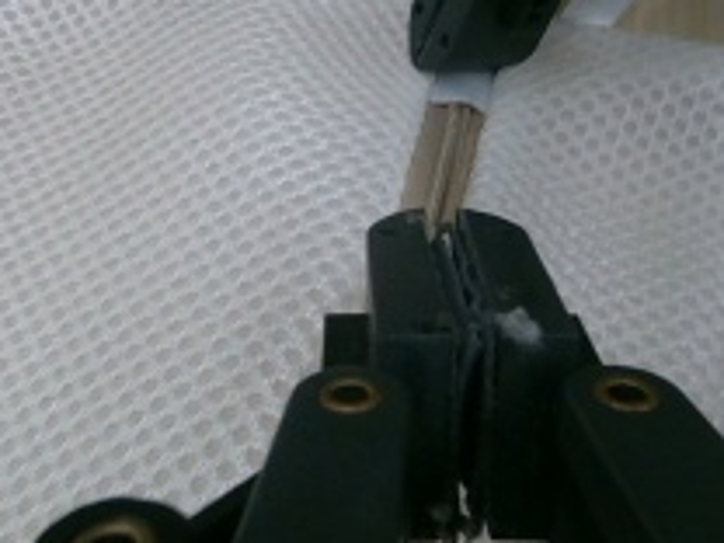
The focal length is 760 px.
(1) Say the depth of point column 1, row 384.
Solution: 5.4 inches
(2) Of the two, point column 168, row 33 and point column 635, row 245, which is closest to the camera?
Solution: point column 635, row 245
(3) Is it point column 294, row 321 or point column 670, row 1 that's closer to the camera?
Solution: point column 294, row 321
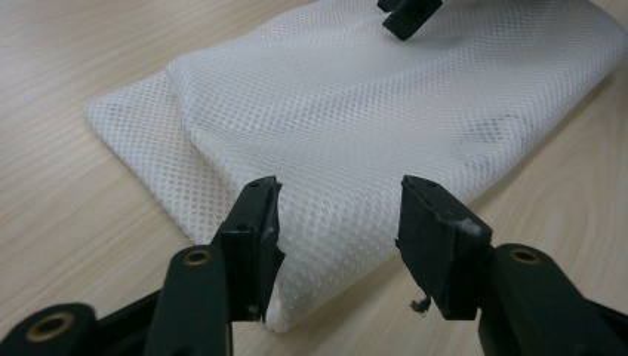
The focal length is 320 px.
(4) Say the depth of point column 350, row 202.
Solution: 5.0 inches
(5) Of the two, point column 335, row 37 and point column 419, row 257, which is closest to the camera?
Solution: point column 419, row 257
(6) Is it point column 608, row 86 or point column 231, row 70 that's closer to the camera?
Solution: point column 231, row 70
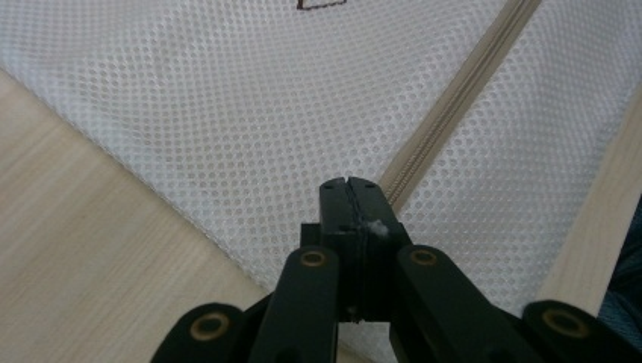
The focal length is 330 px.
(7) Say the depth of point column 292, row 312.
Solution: 2.2 inches
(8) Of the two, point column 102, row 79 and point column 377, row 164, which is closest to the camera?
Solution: point column 377, row 164
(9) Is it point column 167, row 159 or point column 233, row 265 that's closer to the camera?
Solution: point column 233, row 265
